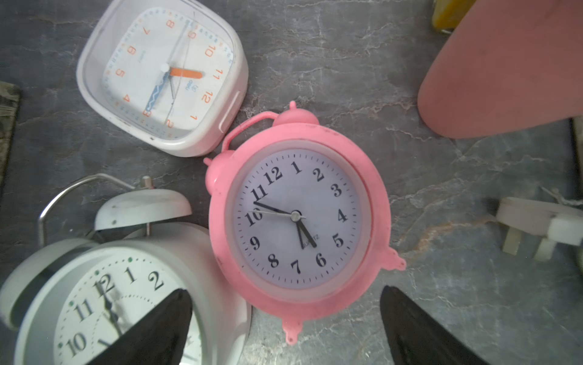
Move the end effector until it points at the alarm clock at pixel [300, 212] — how far in each direction, sideways and vertical? Give it in inches.
Right by 0.3 in, then up by 0.6 in.

